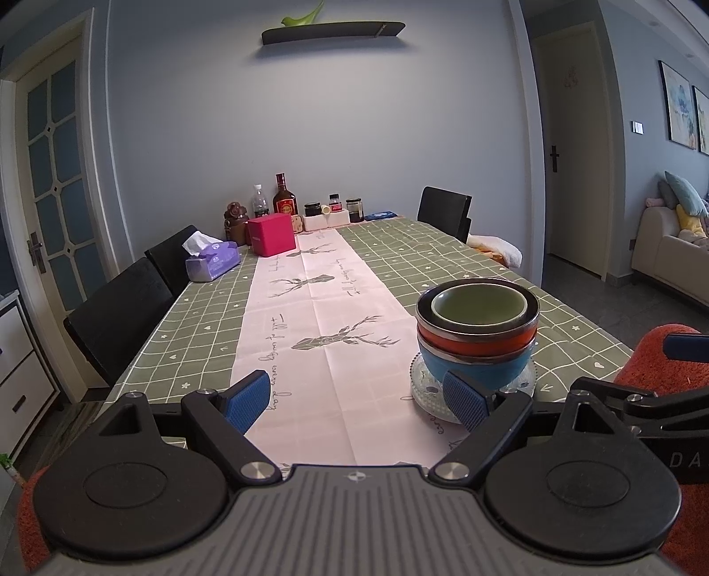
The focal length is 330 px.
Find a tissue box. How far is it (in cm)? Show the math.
Position in the image: (271, 235)
Endpoints: (251, 239), (293, 230)
Size in the image = √((293 - 251)² + (239 - 230)²) = 43 px
Physical size ≈ 14.7 cm
Depth = focal length × physical size / size in the image = 330 × 14.7 / 43 = 112.8 cm
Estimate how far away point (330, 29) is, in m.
1.049
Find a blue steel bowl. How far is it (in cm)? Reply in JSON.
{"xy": [493, 372], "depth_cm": 27.6}
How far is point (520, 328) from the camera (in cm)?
26.6
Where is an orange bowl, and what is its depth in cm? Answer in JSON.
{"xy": [503, 347], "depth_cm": 26.9}
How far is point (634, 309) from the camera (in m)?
1.700
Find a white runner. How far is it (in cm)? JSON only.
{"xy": [333, 339], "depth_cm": 52.0}
